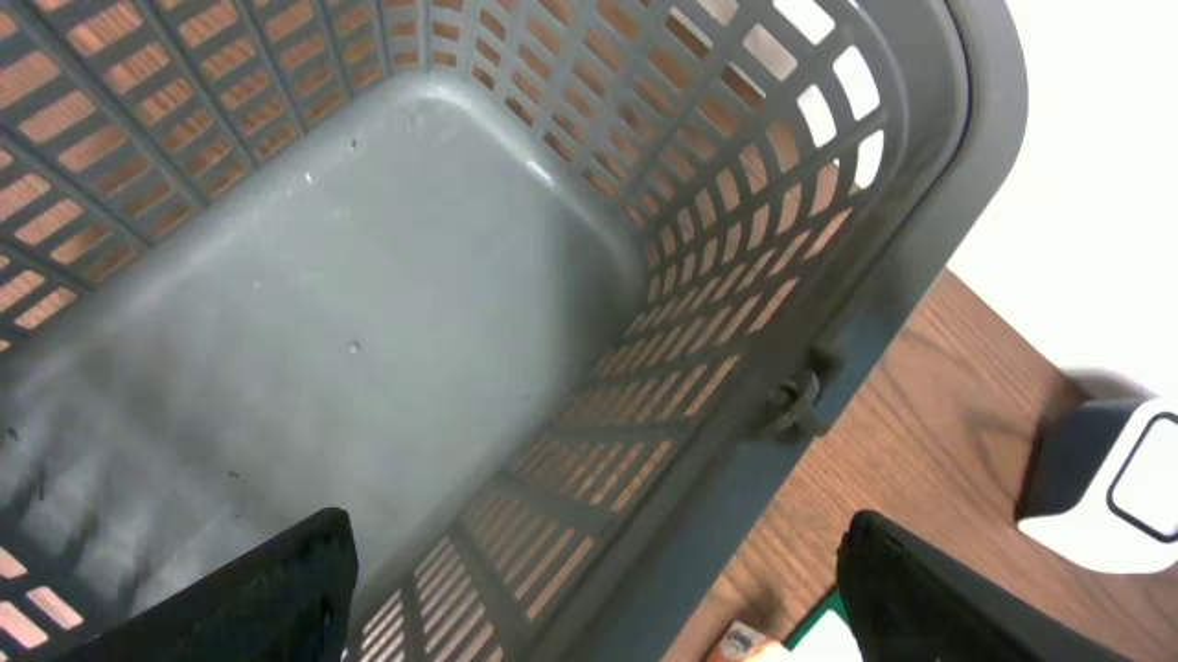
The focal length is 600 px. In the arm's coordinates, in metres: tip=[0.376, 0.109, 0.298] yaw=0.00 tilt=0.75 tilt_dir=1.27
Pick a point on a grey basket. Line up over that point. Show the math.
Grey basket: pixel (866, 276)
Going straight down, the gripper lands at: (468, 501)
Gap right in the image ≈ 0.077 m
Gap up in the image ≈ 0.060 m
Image right, in the arm's axes = (cos(yaw), sin(yaw)) = (cos(0.00), sin(0.00)) = (1.000, 0.000)
Image up, in the arm's axes = (-sin(yaw), cos(yaw)) = (0.000, 1.000)
Move = gap right · image right + gap up · image up = 0.077 · (1.000, 0.000) + 0.060 · (0.000, 1.000) = (0.077, 0.060) m
Target = tip + move = (0.376, 0.109) + (0.077, 0.060) = (0.453, 0.169) m
Length of the move = √(0.077² + 0.060²) = 0.098 m
Lined up before moving (within 0.02 m)? 0.098 ≥ 0.02, so no
